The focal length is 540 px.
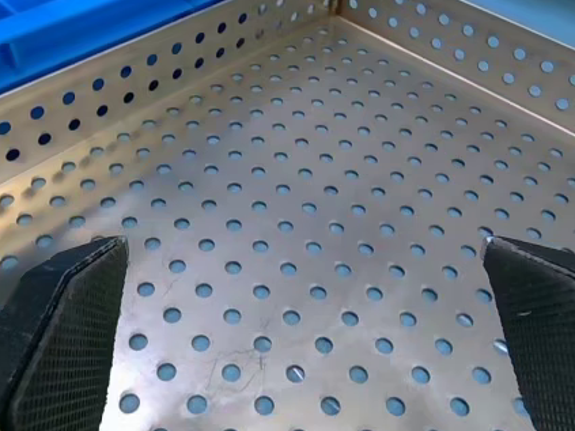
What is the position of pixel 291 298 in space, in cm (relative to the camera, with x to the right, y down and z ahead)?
(0.1, 3.0, 19.7)

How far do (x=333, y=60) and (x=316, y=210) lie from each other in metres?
0.12

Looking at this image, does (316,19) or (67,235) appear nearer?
(67,235)

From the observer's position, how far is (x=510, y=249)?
9.5cm

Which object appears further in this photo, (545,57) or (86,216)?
(545,57)

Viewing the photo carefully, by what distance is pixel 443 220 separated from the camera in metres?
0.23

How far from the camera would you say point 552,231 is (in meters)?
0.23

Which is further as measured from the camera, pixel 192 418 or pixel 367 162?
pixel 367 162

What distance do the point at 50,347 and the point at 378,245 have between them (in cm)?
16.8

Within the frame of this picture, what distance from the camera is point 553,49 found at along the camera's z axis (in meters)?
0.27

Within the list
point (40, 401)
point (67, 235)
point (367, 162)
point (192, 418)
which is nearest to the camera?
point (40, 401)

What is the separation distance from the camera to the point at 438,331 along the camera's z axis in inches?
7.72

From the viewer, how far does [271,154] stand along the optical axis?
0.25 metres

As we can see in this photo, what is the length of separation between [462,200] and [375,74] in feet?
0.32

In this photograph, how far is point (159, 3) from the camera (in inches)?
9.71

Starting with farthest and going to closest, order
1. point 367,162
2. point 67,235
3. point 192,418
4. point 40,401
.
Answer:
point 367,162 > point 67,235 > point 192,418 > point 40,401

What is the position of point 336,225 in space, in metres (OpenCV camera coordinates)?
(0.020, 0.004, 0.224)

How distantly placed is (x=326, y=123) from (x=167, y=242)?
105mm

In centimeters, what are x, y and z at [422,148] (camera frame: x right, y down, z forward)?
(6.4, -3.2, 26.2)

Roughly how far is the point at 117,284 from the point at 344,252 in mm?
134

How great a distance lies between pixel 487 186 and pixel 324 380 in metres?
0.12

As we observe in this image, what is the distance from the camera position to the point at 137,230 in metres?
0.21

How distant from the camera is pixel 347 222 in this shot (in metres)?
0.22
